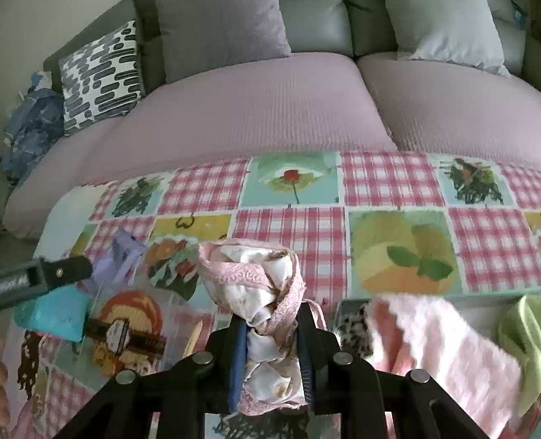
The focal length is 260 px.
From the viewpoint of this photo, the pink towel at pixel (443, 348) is 5 inches away.
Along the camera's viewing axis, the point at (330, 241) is 10 inches out.
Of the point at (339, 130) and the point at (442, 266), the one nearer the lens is the point at (442, 266).
